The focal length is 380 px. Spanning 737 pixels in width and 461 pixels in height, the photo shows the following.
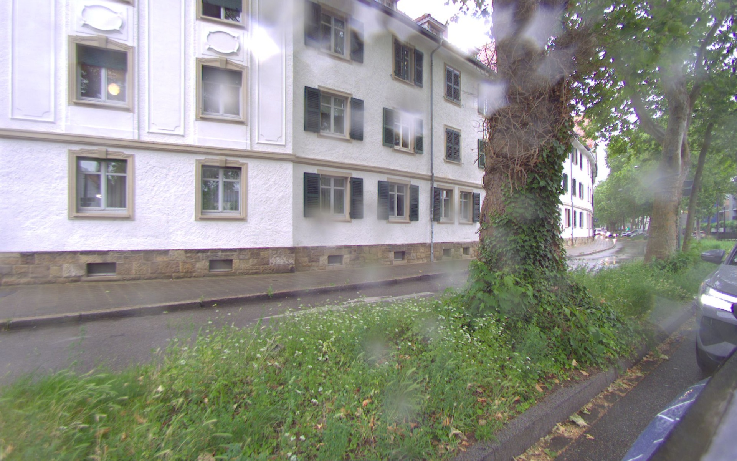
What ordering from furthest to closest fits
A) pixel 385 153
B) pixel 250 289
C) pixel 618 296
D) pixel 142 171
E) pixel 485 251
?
pixel 385 153
pixel 142 171
pixel 250 289
pixel 618 296
pixel 485 251

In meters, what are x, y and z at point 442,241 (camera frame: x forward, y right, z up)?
(18.19, 3.76, -0.71)

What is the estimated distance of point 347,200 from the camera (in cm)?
1454

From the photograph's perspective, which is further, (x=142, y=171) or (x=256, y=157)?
(x=256, y=157)

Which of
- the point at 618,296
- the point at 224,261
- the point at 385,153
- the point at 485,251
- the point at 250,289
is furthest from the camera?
the point at 385,153

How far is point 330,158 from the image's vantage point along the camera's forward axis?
14031mm

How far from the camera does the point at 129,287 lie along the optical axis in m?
9.65

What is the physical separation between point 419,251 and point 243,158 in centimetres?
861

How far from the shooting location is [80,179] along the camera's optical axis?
10631mm

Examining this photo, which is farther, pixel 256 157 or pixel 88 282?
pixel 256 157

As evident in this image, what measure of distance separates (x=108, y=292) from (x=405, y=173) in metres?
11.4

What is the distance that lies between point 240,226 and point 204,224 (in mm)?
1090

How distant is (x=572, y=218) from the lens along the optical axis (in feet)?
112

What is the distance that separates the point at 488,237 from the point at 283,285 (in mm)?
6542

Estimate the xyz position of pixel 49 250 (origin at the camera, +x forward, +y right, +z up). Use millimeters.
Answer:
(10098, -8327, -628)

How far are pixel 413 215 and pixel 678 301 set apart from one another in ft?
36.2

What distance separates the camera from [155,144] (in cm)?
1108

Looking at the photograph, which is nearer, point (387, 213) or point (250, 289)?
point (250, 289)

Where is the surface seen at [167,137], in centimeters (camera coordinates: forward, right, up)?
(1130, -581, 252)

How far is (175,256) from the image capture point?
11286 millimetres

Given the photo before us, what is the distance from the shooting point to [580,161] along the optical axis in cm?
3834

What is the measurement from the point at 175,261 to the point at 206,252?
2.90ft

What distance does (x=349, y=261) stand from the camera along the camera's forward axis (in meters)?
14.4
